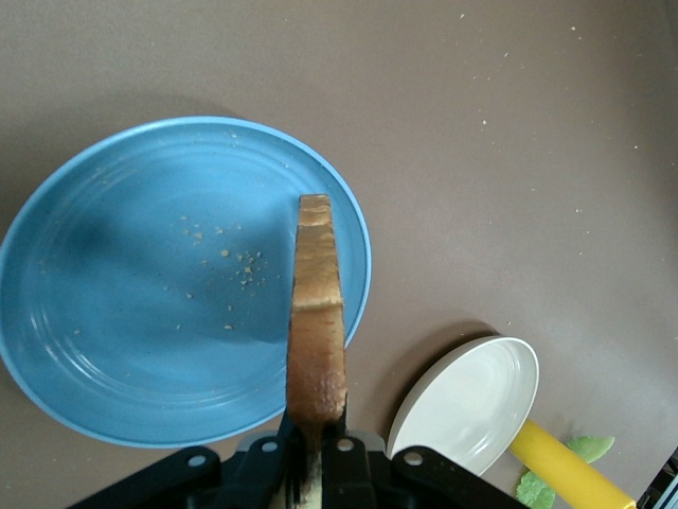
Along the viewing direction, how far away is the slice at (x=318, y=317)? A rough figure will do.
The camera is 0.14 metres from the slice at (x=318, y=317).
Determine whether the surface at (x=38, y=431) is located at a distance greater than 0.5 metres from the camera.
No
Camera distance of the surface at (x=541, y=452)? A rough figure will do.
It's roughly 0.46 metres from the lens.
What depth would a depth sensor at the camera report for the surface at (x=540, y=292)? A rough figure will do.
The depth is 0.44 metres.
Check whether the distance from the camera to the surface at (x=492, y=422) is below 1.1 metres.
Yes
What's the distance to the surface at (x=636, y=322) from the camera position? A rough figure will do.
Roughly 0.59 metres from the viewpoint.
